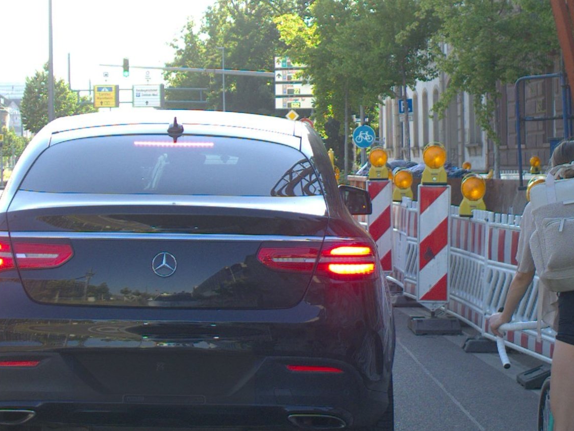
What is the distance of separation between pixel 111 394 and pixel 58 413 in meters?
0.24

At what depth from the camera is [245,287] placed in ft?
23.0

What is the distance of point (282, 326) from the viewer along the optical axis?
23.0 ft

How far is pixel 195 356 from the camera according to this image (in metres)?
6.97

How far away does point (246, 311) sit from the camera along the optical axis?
7.05m

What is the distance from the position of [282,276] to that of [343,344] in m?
0.39

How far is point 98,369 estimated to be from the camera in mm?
7003

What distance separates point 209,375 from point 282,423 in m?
0.35

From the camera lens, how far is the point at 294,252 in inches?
277

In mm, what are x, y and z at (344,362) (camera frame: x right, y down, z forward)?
(234, 591, 7052)

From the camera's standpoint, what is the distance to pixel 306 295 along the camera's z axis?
7080mm

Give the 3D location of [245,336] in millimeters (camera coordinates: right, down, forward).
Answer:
(-169, 483, 7008)

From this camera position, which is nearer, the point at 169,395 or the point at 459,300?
the point at 169,395

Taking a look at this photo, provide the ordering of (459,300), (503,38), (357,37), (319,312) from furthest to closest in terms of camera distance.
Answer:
(357,37)
(503,38)
(459,300)
(319,312)

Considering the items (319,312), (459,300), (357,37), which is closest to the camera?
(319,312)

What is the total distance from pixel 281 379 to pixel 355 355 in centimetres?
32

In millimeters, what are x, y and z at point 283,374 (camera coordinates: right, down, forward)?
(-15, 633, 6957)

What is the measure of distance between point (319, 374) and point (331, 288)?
1.15ft

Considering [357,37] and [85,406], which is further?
[357,37]

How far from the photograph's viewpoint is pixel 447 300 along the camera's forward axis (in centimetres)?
1543

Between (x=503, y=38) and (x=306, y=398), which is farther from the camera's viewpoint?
(x=503, y=38)

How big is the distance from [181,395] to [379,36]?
3659 centimetres

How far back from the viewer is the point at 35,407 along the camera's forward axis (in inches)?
275
